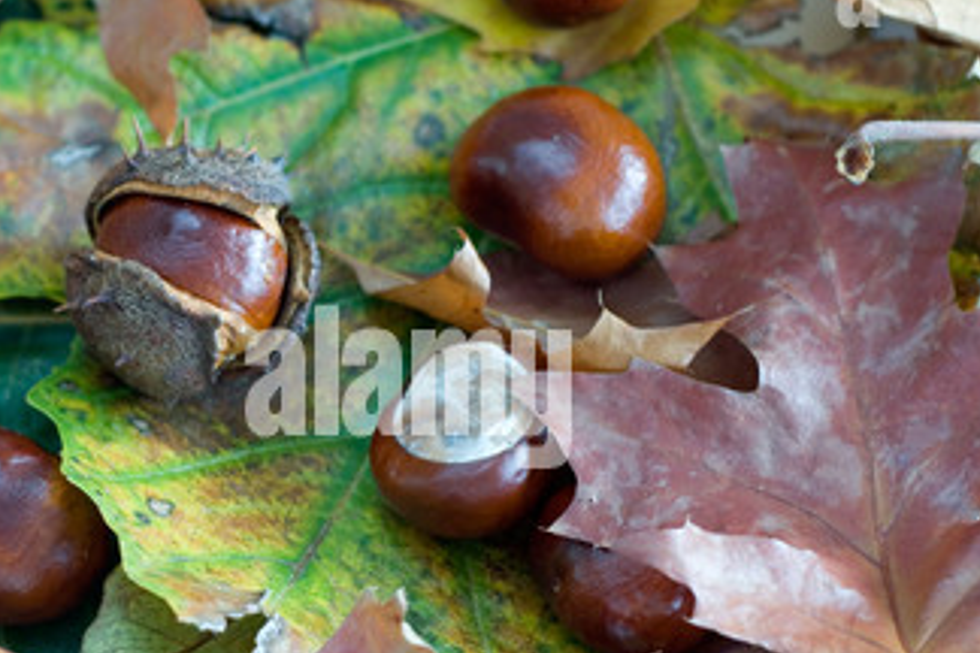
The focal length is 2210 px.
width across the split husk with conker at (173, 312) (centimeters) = 4
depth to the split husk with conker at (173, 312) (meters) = 0.34
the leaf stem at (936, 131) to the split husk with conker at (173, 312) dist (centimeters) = 12
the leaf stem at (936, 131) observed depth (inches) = 14
